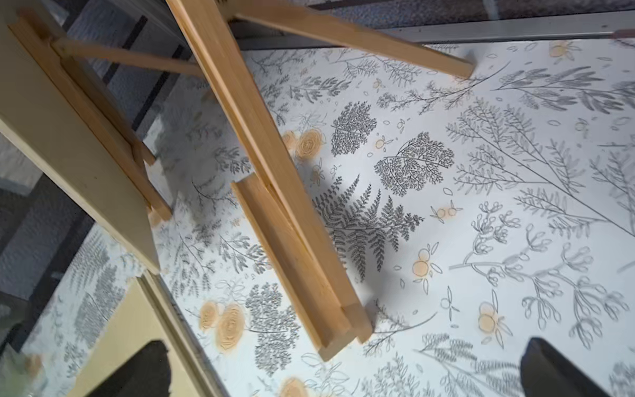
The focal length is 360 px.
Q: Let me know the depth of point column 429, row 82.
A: 329 millimeters
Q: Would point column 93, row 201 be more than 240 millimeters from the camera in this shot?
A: yes
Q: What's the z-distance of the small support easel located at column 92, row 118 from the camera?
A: 446 millimeters
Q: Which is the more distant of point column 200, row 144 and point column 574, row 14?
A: point column 200, row 144
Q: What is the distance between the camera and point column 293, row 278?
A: 272 millimeters
